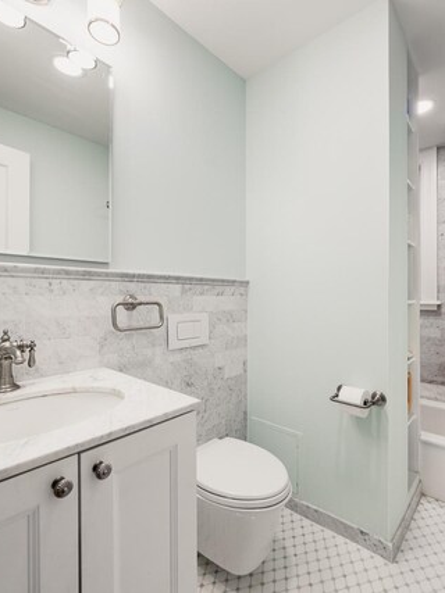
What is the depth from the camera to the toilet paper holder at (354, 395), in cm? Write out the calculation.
Edges: (332, 393), (386, 403)
Actual span parallel to the image plane ≈ 22.8 cm
Apparent span = √((386 - 332)² + (403 - 393)²) = 55 px
Focal length ≈ 320 px
Depth = focal length × actual span / apparent span = 320 × 22.8 / 55 = 132.7 cm
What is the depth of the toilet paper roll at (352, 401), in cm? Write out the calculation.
Edges: (333, 398), (367, 398)
Actual span parallel to the image plane ≈ 14.6 cm
Apparent span = 367 - 333 = 34 px
Depth = focal length × actual span / apparent span = 320 × 14.6 / 34 = 137.4 cm
